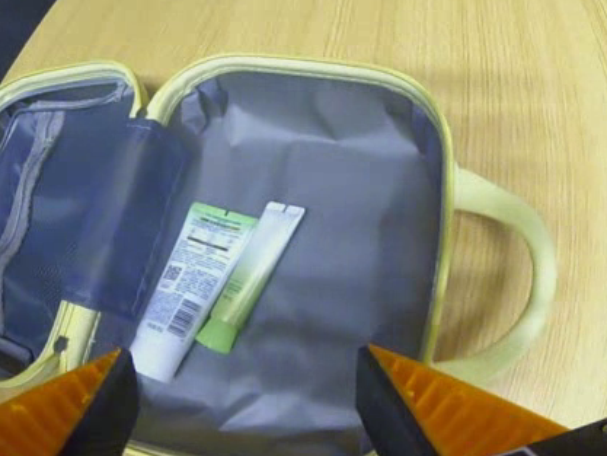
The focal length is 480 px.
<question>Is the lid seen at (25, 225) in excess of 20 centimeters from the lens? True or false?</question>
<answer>true</answer>
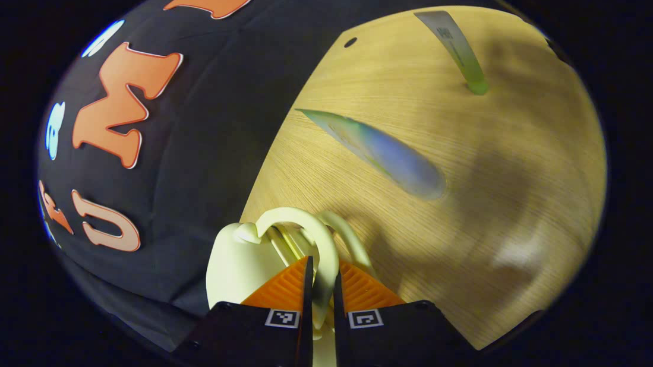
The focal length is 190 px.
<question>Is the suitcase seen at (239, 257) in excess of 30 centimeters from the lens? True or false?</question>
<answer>false</answer>
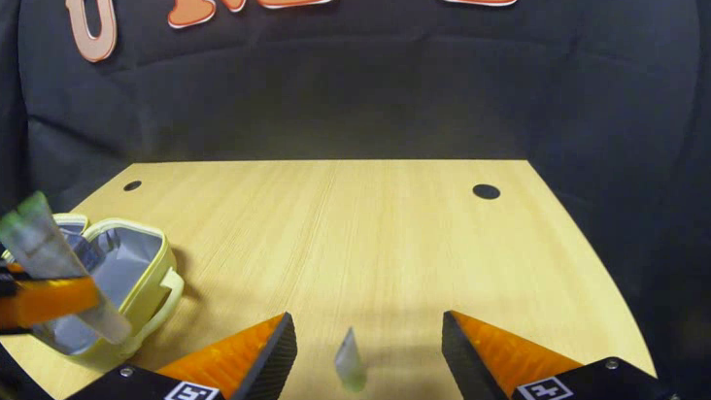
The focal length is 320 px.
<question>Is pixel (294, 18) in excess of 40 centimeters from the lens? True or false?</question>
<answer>true</answer>
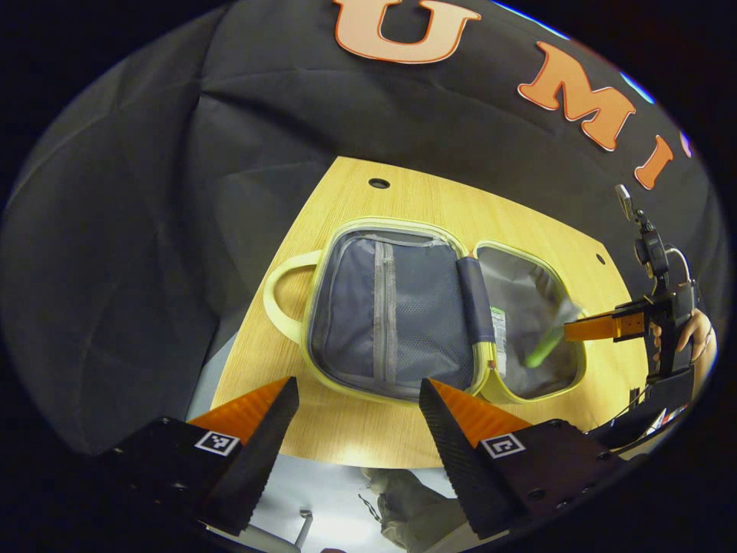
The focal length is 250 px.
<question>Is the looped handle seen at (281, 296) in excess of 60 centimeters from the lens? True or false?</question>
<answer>false</answer>
